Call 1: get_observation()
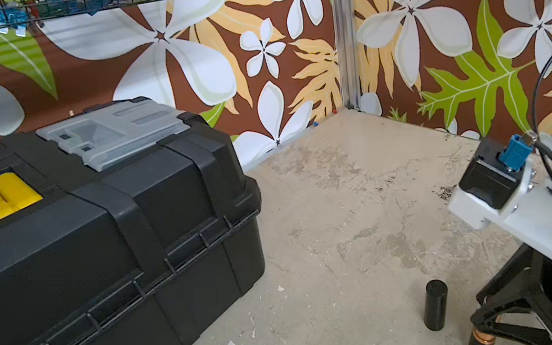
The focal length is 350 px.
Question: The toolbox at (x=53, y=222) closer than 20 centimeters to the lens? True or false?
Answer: False

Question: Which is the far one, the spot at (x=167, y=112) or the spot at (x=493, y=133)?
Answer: The spot at (x=493, y=133)

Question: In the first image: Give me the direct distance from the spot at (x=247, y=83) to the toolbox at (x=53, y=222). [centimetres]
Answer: Roughly 42.7 centimeters

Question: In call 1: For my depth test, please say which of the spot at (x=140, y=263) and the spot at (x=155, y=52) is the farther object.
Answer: The spot at (x=155, y=52)

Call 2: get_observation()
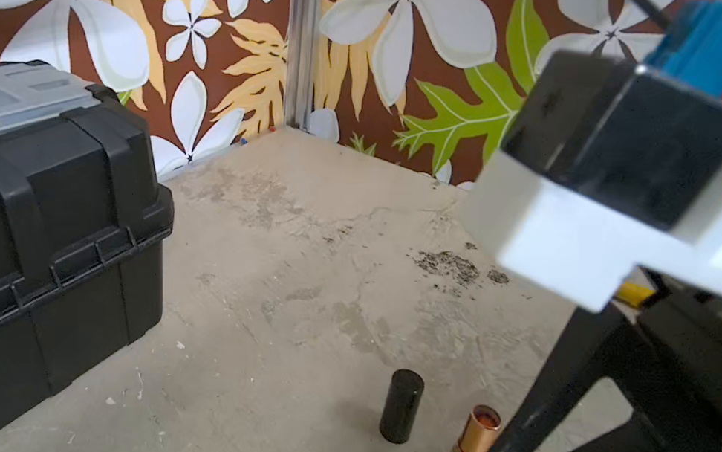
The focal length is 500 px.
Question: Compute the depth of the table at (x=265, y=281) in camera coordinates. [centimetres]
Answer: Roughly 47.0 centimeters

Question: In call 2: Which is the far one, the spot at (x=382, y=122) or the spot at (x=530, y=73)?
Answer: The spot at (x=382, y=122)

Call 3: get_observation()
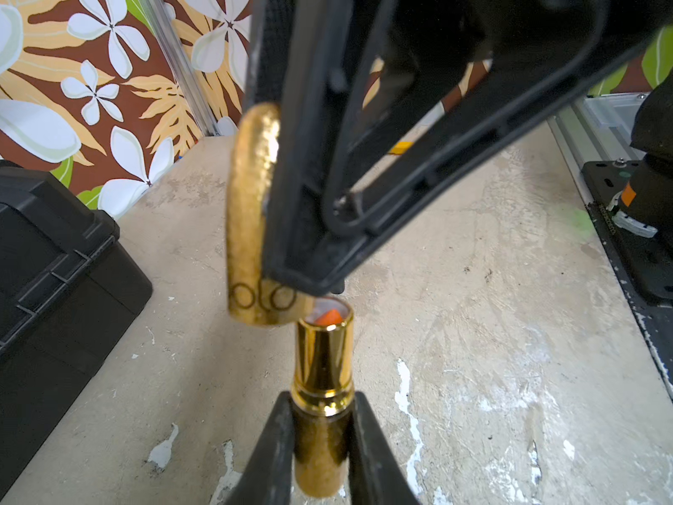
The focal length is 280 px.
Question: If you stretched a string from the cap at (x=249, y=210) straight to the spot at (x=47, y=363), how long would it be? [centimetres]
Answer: Roughly 33.6 centimeters

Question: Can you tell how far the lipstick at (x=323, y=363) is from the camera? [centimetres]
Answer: Roughly 7.5 centimeters

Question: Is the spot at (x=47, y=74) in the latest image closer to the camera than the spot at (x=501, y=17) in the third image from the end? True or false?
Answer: True

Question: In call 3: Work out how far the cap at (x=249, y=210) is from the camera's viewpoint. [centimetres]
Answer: Roughly 5.1 centimeters

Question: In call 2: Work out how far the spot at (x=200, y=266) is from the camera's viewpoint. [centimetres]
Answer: Roughly 47.2 centimeters

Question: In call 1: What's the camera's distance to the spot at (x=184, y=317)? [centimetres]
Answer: Roughly 35.9 centimeters

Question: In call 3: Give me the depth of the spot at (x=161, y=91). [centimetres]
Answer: Roughly 60.7 centimeters

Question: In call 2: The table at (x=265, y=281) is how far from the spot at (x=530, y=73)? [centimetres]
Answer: Roughly 40.0 centimeters

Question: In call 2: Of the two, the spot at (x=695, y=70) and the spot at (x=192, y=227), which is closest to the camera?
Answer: The spot at (x=695, y=70)

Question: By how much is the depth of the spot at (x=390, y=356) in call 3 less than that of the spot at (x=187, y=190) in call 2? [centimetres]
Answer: 32.1 centimeters

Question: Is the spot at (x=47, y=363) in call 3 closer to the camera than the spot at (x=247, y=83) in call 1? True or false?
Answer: True

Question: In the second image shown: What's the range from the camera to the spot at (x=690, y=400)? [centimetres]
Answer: Roughly 19.6 centimeters

